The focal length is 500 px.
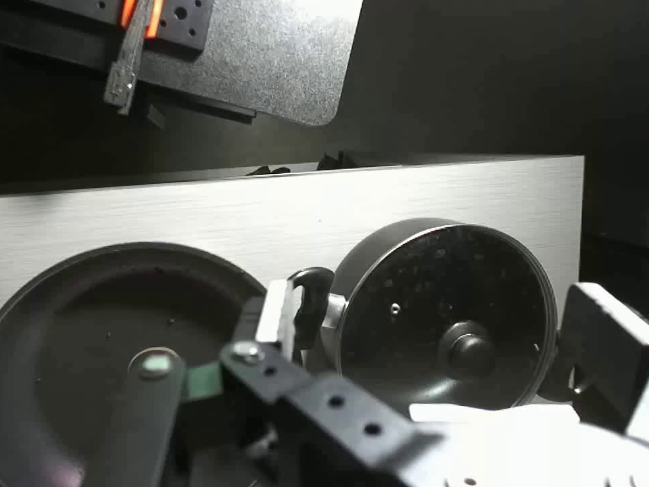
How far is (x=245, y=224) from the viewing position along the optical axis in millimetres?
552

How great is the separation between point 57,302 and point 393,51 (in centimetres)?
117.2

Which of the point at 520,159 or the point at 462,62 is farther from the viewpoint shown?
the point at 462,62

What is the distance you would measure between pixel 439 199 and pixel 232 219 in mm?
252

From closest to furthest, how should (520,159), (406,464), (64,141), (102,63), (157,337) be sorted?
(406,464), (102,63), (157,337), (520,159), (64,141)

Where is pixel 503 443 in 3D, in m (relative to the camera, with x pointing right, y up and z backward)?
(0.032, -0.036, -0.088)

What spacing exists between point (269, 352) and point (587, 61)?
172.2cm

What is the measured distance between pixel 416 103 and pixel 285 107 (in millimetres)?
993

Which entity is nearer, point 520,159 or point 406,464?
point 406,464

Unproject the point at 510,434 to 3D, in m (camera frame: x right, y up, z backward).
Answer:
(0.035, -0.036, -0.091)

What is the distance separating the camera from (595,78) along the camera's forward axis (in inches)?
60.07

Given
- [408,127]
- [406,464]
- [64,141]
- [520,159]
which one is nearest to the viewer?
[406,464]

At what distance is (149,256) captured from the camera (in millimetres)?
515

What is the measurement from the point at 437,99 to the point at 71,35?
1157mm

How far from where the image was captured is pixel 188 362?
55.1 cm

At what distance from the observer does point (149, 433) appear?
8.6cm

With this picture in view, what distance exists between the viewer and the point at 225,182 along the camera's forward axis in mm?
540

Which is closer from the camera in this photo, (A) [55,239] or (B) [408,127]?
(A) [55,239]

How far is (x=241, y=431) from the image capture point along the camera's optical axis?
0.115 m

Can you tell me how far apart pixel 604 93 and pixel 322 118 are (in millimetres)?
1366

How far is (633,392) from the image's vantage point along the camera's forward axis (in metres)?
0.126

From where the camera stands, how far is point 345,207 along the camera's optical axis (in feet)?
1.902

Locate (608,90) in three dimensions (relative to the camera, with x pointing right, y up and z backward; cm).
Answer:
(89.0, 48.0, -153.9)
